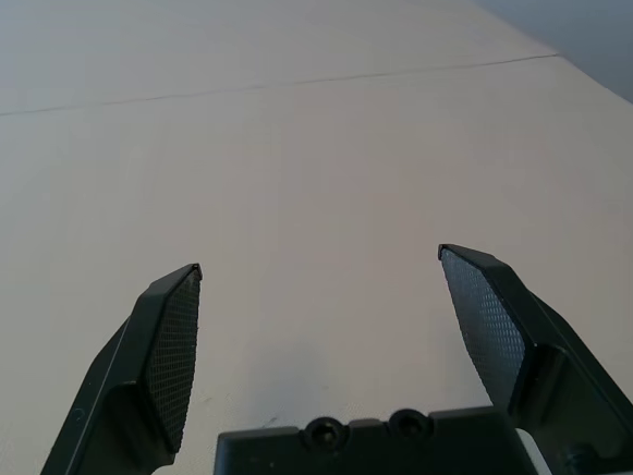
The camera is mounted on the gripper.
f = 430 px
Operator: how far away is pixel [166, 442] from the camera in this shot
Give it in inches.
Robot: Its depth is about 4in.
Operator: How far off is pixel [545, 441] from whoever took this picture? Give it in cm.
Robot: It's about 9cm away.
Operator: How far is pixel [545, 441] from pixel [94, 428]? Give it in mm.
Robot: 88mm or so.
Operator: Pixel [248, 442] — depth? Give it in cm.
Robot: About 6cm.
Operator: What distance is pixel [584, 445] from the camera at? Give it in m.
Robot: Close to 0.07m.
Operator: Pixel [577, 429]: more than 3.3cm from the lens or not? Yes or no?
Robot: yes
